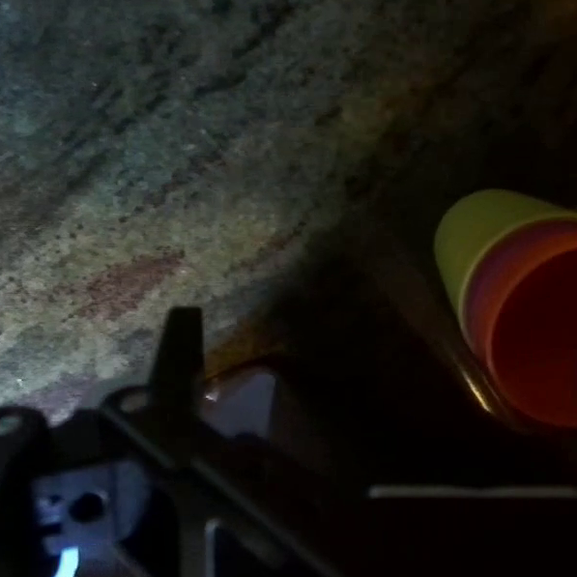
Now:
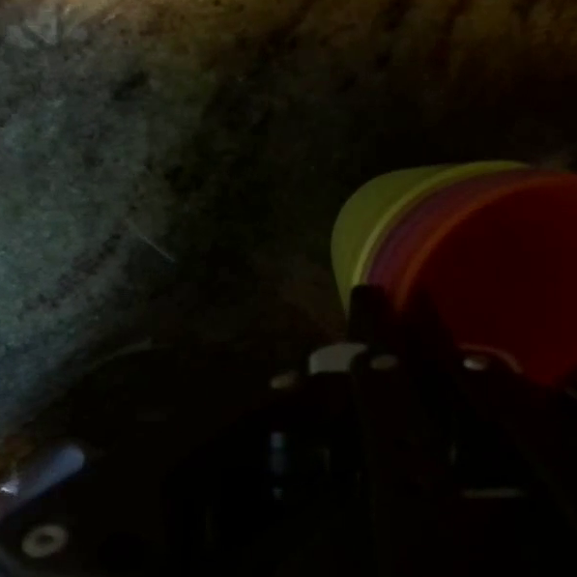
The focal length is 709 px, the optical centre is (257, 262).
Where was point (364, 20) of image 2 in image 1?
[507, 79]
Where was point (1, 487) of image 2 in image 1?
[206, 394]
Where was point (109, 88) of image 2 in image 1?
[313, 116]
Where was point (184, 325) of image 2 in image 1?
[342, 291]
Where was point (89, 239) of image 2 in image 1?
[283, 223]
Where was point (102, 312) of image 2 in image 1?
[285, 277]
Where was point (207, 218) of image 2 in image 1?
[370, 215]
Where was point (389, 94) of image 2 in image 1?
[518, 134]
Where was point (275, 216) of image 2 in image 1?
[421, 217]
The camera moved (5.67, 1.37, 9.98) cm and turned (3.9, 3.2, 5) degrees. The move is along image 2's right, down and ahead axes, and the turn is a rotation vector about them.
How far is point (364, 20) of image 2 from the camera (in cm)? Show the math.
Match in image 1: (507, 79)
Lens distortion: small
With the camera's turn undone = (507, 79) rotated by (-3.9, -3.2, -5) degrees = (446, 114)
Parallax in y = 114 - 20 = 94 px
Pixels from centre = 114 - 262 = -148 px
Depth = (focal length * move down - pixels from centre * move ahead) / parallax = (709 * 1.37 - (-148) * 9.98) / 94 = (971.33 - (-1477.04)) / 94 = 2448.37 / 94 = 26.0 cm
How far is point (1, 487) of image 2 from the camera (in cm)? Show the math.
Match in image 1: (206, 394)
Lens distortion: small
With the camera's turn undone = (206, 394) rotated by (-3.9, -3.2, -5) degrees = (179, 451)
Parallax in x = 179 - 1 = 178 px
Pixels from centre = 179 - 257 = -78 px
Depth = (focal length * move right - pixels from centre * move ahead) / parallax = (709 * 5.67 - (-78) * 9.98) / 178 = (4020.03 - (-778.44)) / 178 = 4798.47 / 178 = 27.0 cm
